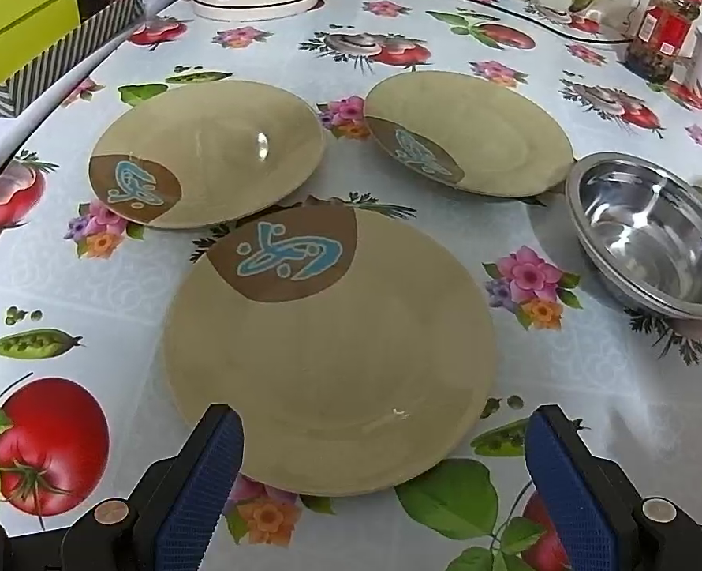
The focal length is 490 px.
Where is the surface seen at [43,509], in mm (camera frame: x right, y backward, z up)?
(-134, -162, -95)

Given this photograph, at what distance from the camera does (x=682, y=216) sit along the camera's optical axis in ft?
0.882

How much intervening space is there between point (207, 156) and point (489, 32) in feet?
1.214

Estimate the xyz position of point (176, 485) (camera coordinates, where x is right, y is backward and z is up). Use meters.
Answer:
(-0.033, -0.082, -0.037)

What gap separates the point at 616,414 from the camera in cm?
20.8

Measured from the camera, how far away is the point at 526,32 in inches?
19.52

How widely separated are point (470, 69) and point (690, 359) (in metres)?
0.311

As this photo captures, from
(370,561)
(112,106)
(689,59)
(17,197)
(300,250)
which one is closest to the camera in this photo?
(370,561)

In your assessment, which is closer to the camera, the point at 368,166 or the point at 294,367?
the point at 294,367

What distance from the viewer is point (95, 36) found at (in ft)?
1.296

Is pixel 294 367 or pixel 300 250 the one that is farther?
pixel 300 250

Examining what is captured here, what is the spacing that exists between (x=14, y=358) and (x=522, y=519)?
0.252 metres

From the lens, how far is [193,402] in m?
0.190

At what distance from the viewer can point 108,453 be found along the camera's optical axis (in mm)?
182

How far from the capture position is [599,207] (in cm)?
27.3

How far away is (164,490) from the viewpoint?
0.264 ft

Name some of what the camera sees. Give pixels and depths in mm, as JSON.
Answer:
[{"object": "red-lidded jar", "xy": [662, 27], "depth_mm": 415}, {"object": "steel bowl", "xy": [655, 236], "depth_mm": 282}]

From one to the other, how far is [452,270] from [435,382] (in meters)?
0.060
